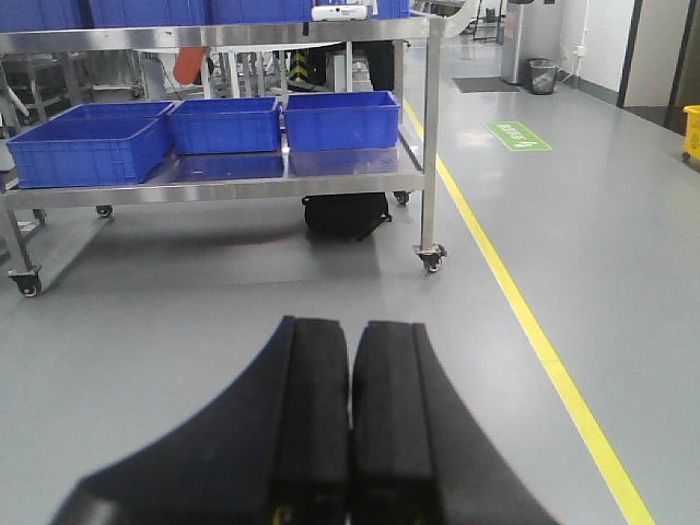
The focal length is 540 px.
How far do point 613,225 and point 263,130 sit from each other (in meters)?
1.51

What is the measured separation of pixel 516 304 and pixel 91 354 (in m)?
1.32

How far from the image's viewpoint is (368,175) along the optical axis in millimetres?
1793

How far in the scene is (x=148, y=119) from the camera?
83.71 inches

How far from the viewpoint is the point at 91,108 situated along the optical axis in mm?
2219

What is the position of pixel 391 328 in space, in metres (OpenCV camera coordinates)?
(0.010, 0.019, 0.112)

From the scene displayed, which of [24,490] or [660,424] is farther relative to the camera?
[660,424]

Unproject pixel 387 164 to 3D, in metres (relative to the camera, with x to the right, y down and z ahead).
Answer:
(0.163, -0.255, 1.915)

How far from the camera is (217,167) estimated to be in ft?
6.33

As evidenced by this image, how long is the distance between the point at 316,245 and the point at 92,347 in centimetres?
89.8

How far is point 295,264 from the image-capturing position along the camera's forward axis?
6.689 feet

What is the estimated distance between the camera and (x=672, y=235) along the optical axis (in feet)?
7.26

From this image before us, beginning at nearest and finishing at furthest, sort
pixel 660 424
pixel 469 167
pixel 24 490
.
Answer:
pixel 24 490
pixel 660 424
pixel 469 167

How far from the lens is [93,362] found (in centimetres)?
155.2

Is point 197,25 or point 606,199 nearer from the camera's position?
point 197,25

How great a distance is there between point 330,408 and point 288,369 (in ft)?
0.04

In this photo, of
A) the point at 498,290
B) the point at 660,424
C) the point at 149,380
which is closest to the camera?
the point at 660,424

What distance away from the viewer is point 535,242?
217.1cm

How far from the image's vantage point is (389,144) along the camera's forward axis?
210.6 cm

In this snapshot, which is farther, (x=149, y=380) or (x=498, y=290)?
(x=498, y=290)

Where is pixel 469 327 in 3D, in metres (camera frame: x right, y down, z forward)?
(0.392, 0.279, 1.659)

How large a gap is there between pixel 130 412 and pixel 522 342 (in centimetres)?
108.9

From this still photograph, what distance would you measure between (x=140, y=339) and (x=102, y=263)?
0.58m
